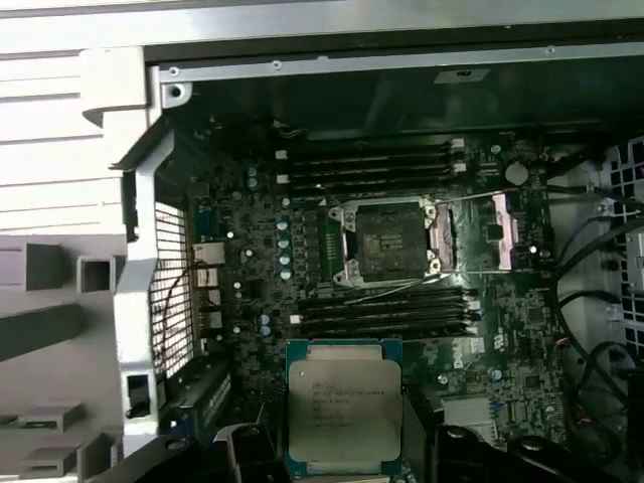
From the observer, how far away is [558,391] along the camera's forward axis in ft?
1.132

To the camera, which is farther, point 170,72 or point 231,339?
point 231,339

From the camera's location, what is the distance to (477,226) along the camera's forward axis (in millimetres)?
347

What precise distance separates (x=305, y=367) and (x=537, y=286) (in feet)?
0.912

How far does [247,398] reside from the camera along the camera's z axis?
0.336 metres

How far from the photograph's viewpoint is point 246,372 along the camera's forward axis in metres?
0.337

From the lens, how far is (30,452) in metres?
0.343

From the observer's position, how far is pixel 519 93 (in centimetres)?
26.4

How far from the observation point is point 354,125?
317 millimetres

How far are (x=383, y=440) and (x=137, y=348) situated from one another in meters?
0.119

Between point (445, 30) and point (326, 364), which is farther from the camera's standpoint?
point (445, 30)

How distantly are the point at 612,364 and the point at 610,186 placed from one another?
6.42 inches

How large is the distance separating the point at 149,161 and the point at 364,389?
0.154m

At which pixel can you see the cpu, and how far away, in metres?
(344,408), 0.150 metres

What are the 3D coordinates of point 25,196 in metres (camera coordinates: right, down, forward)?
(-0.266, -0.044, 0.356)

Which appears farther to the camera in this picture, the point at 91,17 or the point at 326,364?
the point at 91,17

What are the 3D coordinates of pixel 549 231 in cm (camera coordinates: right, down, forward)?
(20.0, -1.2, 34.5)

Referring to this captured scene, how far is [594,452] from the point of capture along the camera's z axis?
13.32 inches
